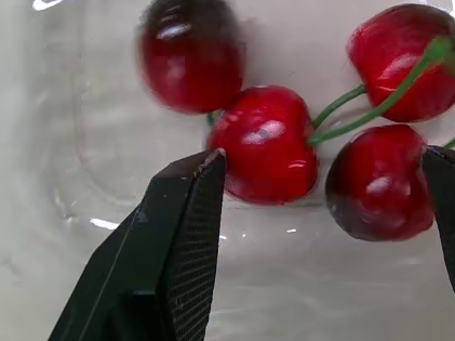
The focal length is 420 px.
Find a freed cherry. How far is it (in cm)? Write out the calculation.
Position in the image: (378, 200)
Opposite edges: (371, 128), (384, 240)
Size in the image = sqrt((384 - 371)**2 + (240 - 128)**2) = 113 px
True size ~ 3.0 cm
Distance from the camera = focal length * true size / size in the image = 420 * 3.0 / 113 = 11.2 cm
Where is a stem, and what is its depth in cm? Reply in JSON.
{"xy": [357, 92], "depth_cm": 12.0}
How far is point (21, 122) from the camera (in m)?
0.12
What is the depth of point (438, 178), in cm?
9.5
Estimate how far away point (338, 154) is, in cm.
11.9
